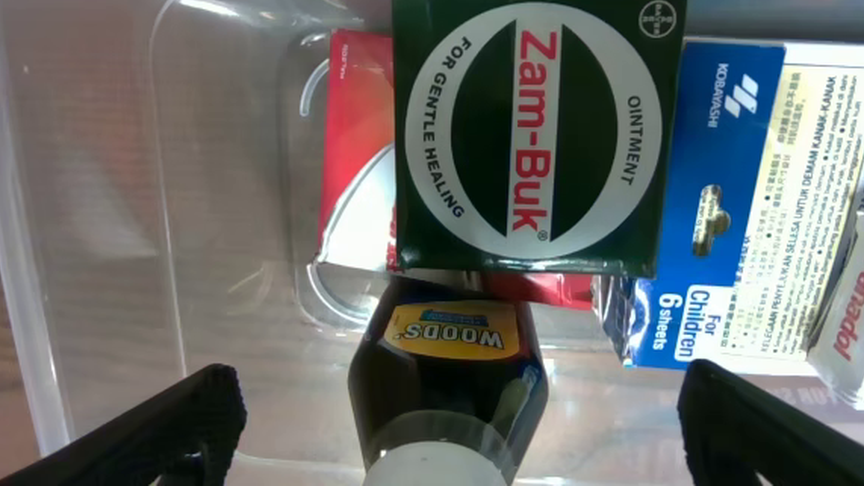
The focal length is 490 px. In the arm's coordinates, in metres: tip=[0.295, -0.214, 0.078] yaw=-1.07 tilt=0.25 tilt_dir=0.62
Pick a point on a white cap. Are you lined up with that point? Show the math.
White cap: pixel (422, 464)
Spot straight below the gripper: (447, 333)
Offset right in the image ≈ -0.004 m
Offset up in the image ≈ -0.013 m
Image right, in the arm's axes = (cos(yaw), sin(yaw)) = (cos(-1.07), sin(-1.07)) = (0.480, -0.877)
Image up, in the arm's axes = (-sin(yaw), cos(yaw)) = (0.877, 0.480)
Move = offset right × image right + offset up × image up = -0.004 × (0.480, -0.877) + (-0.013) × (0.877, 0.480) = (-0.013, -0.003) m
Goal = tip + move = (0.295, -0.214) + (-0.013, -0.003) = (0.282, -0.217) m
Distance to move = √((-0.013)² + (-0.003)²) = 0.013 m
Lined up (within 0.02 m)? 0.013 < 0.02, so yes
